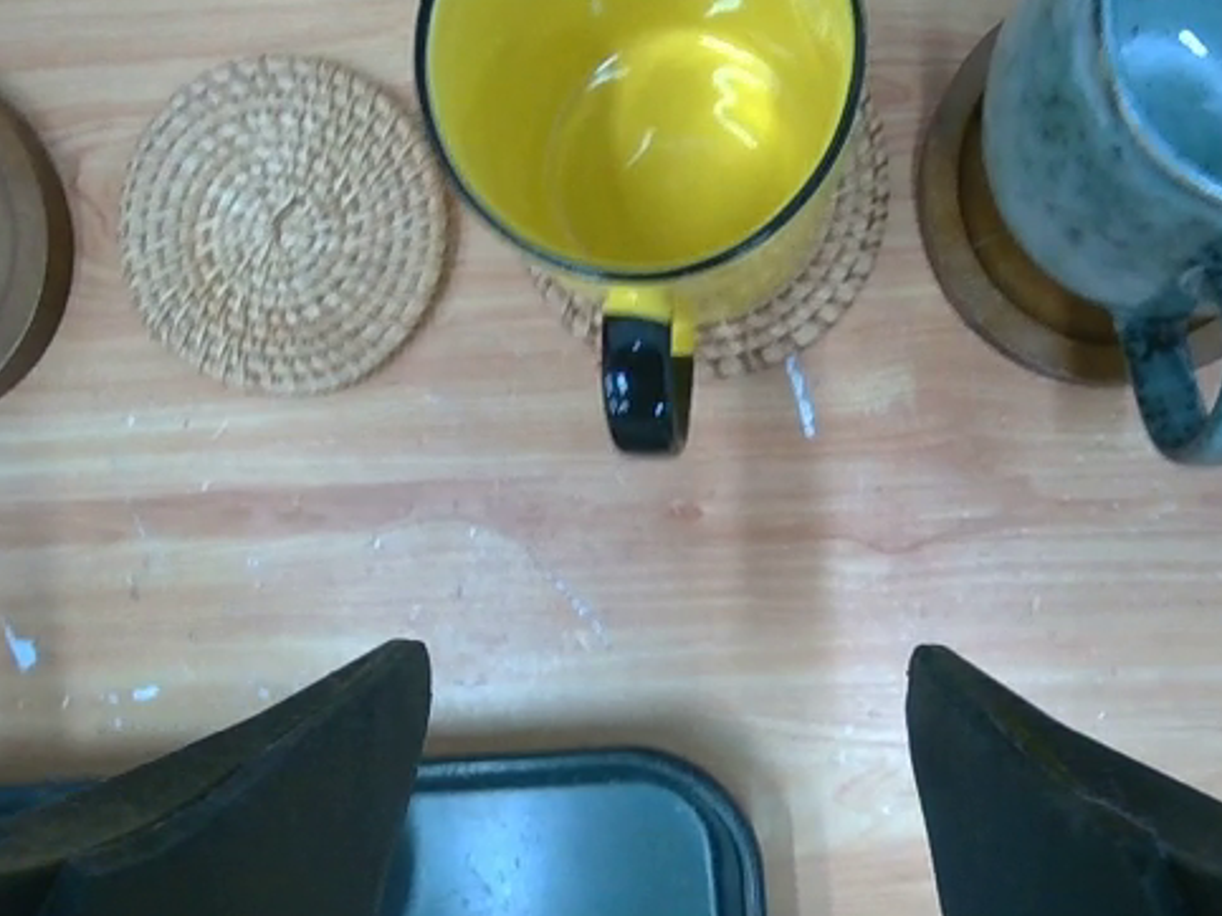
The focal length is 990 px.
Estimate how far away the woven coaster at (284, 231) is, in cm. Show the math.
True span ≈ 9.6 cm
Edges: (283, 56), (283, 393)
Apparent span = 393 - 56 = 337 px
Distance from the camera = focal length * true span / apparent span = 990 * 9.6 / 337 = 28.2 cm
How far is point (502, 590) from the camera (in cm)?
29.2
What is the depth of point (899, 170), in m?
0.276
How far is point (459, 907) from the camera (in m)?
0.298
